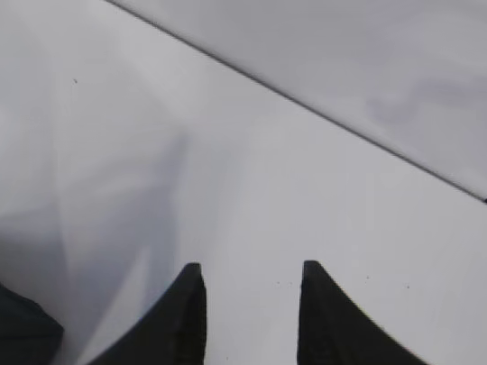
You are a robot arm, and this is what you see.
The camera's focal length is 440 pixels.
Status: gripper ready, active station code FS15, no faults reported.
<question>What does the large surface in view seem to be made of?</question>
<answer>It seems to be a smooth, hard material, perhaps laminate or painted board.</answer>
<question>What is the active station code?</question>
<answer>The active station code is FS15.</answer>
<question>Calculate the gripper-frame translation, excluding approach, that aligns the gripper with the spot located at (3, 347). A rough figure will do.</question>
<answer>left 13cm; down 10cm</answer>
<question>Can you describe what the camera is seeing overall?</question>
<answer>The view is mostly a plain, pale surface with soft shadows and a few small dark specks, crossed by a thin dark line running diagonally. Dark gripper fingers reach in from the bottom, and part of an unidentified dark object shows in the lower left corner.</answer>
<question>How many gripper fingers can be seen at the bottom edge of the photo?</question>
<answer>There are two gripper fingers at the bottom edge.</answer>
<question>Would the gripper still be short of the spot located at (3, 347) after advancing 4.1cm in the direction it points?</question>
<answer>yes</answer>
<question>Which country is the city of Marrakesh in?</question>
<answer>Morocco</answer>
